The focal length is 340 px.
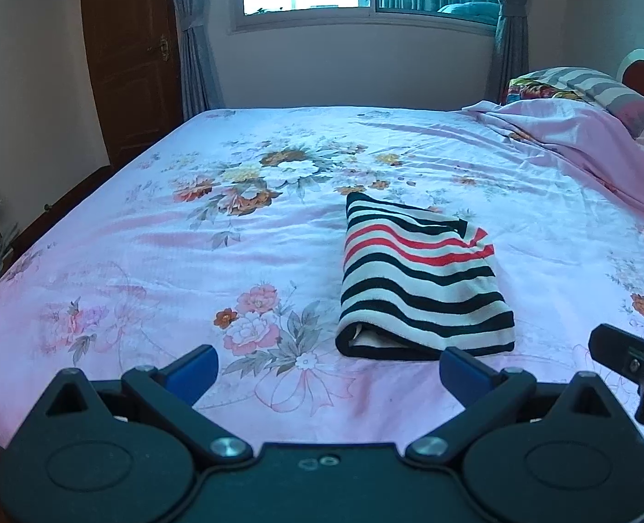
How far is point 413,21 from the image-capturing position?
5.205 feet

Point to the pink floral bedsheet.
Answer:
[155,250]

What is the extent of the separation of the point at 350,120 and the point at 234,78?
1.215 metres

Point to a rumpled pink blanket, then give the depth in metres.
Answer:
(582,140), 0.700 metres

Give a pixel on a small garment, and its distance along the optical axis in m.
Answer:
(419, 278), 0.404 m

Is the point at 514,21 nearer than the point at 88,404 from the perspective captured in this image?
No

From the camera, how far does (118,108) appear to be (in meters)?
2.052

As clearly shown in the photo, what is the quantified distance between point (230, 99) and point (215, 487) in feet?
7.480

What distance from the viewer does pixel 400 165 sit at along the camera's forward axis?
0.774 meters

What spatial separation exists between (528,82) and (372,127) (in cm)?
65.8

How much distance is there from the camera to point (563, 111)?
76.2 centimetres

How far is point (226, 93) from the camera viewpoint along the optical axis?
1.953 m

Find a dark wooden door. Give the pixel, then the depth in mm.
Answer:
(127,48), 1771 mm

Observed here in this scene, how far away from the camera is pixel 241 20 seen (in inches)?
66.35

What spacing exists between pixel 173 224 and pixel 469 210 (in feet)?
1.861

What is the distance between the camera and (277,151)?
88.2 centimetres

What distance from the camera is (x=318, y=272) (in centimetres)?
47.8

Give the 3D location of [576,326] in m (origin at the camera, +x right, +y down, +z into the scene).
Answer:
(0.345, 0.088, 0.366)

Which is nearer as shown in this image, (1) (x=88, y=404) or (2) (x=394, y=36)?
(1) (x=88, y=404)

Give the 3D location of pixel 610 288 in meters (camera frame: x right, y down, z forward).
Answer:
(0.474, 0.042, 0.413)

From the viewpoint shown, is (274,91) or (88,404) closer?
(88,404)
